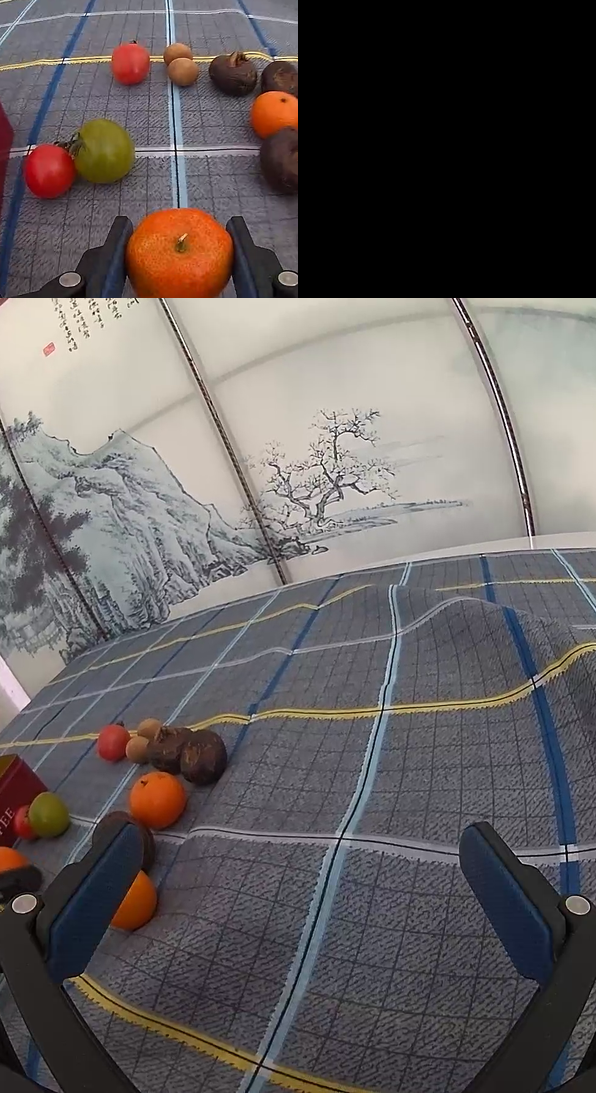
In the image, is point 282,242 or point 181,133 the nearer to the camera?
point 282,242

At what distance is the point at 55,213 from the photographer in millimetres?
162

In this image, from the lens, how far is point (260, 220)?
0.505ft

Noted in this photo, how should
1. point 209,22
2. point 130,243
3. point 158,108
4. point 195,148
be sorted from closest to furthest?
point 130,243 < point 195,148 < point 158,108 < point 209,22

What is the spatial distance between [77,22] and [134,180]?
23.3 cm

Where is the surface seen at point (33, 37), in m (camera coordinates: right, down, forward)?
(-0.136, -0.127, 0.296)

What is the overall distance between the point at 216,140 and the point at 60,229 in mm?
116

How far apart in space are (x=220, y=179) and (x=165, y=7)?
0.838ft

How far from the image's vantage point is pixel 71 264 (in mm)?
142

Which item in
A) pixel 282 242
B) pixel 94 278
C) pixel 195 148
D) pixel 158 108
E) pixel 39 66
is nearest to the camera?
pixel 94 278

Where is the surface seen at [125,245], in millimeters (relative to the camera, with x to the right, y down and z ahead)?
(-9, 35, 100)

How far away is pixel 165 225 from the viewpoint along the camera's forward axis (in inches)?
3.81

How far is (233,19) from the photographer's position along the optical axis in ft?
1.02

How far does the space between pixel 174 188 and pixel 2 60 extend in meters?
0.23

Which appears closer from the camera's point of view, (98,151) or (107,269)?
(107,269)

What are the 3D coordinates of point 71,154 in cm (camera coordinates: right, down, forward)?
(-4.4, 0.3, 16.0)

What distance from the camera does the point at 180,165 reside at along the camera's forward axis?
181 millimetres

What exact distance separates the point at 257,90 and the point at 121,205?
14.8 centimetres

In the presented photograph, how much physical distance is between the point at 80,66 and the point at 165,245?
0.677 feet

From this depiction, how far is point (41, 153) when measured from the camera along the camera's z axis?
0.15 metres

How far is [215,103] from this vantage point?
216mm

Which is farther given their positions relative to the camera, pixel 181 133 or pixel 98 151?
pixel 181 133

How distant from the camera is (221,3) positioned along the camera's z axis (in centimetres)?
34.2
